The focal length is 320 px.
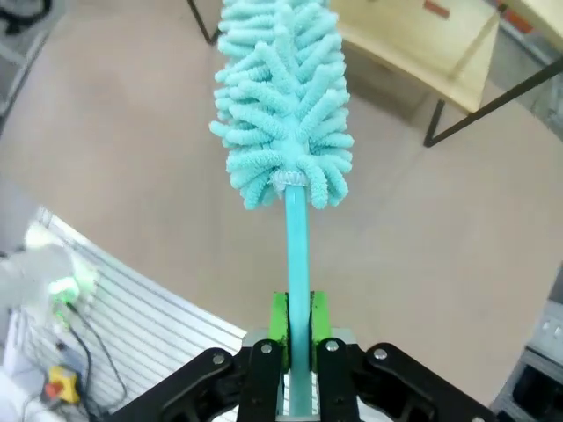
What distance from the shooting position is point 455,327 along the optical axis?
47.1 cm

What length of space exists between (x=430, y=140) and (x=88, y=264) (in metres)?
0.733

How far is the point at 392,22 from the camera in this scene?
312 mm

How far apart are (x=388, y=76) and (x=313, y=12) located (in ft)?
1.359

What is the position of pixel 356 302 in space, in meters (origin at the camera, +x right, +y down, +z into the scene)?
(0.119, 0.134, 0.475)

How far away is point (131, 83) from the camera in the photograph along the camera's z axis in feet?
1.584

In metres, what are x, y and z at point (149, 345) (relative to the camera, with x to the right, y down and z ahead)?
(-0.295, 0.285, 0.626)

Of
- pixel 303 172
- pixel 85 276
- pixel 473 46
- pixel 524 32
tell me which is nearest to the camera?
pixel 303 172

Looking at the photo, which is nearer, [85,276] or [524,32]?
[85,276]

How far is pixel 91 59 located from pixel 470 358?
0.915 metres

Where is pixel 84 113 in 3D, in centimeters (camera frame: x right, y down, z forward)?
(-36.3, -19.2, 48.5)

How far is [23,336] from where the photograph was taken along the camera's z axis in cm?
62.8

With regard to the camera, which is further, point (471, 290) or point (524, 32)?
point (524, 32)

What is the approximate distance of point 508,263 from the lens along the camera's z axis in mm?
468

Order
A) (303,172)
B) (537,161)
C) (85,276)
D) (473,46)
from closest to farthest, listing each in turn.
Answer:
(303,172)
(473,46)
(537,161)
(85,276)

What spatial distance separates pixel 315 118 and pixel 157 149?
16.87 inches

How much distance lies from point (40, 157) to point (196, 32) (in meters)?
0.387

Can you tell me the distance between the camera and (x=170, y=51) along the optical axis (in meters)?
0.481

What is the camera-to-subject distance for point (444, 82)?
1.018 feet

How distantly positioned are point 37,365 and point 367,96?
1039 mm

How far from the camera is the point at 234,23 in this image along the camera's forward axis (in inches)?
5.06

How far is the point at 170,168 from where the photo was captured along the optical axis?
0.482m

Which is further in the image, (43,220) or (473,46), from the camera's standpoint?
(43,220)
